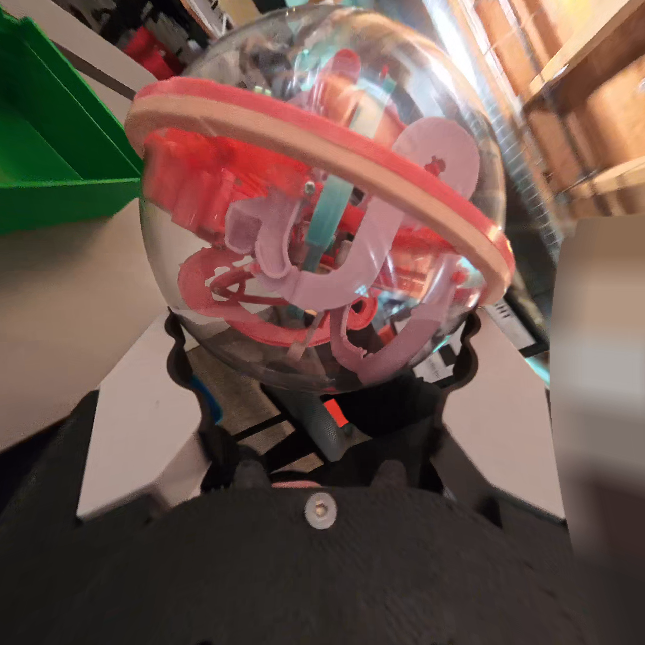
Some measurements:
- what's the real distance the green bin located at (52, 167) to pixel (92, 40)
[centimeters]
- Estimated: 50.9 centimetres.
- Taking pixel (488, 425) as the reference, how far behind it is pixel (609, 26) in depth? [centimeters]
- About 206.4 centimetres further away.
- Does pixel (167, 72) appear closer to the camera than pixel (35, 136) in this picture? True or false?
- False
- Is the green bin located at (52, 167) in excess of 80 centimetres from the lens? True or false?
- False
- is pixel (155, 227) further away than 5.5 centimetres from cam
True or false?
- True
- Say the depth of pixel (129, 406). [centimeters]
- It's about 7.3 centimetres away.
